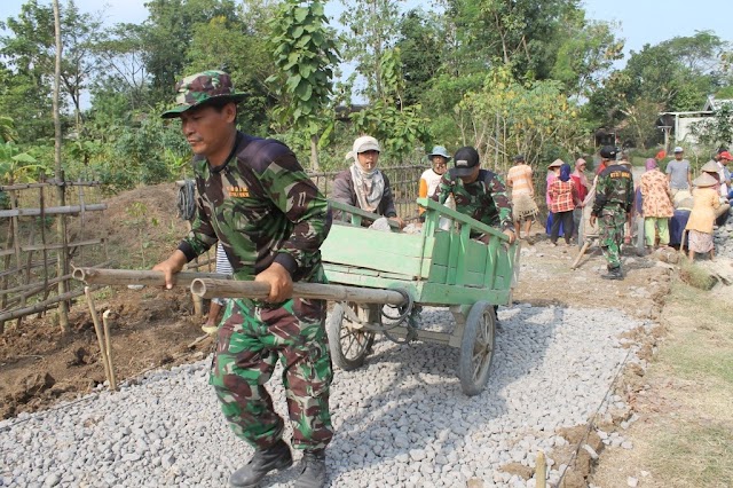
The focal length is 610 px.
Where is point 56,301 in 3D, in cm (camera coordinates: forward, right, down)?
(579, -295, 55)

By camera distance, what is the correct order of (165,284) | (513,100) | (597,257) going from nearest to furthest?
1. (165,284)
2. (597,257)
3. (513,100)

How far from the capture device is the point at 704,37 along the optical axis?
181ft

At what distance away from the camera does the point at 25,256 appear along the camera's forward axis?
7898 mm

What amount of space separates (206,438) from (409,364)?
1833 mm

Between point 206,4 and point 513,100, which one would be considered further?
point 206,4

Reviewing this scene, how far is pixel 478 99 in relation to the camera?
1584cm

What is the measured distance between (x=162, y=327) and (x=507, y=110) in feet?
37.0

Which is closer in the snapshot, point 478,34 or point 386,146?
point 386,146

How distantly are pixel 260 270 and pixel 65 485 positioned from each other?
1.60m

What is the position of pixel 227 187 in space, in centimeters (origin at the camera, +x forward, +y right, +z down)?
(273, -63, -25)

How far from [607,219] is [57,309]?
7112mm

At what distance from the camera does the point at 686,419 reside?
4266mm

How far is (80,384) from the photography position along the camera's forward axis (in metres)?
4.70

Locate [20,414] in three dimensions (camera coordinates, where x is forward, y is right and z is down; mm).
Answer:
(4121, -2349, 1153)

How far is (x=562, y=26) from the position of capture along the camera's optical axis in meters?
26.8

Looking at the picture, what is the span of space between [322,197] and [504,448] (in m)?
2.02

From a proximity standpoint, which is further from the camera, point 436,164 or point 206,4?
point 206,4

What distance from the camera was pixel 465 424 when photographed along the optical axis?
13.0ft

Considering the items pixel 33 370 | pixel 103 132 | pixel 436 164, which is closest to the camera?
pixel 33 370

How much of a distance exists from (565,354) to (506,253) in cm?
109

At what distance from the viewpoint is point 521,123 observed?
15406 mm

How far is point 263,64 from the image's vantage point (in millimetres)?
28109
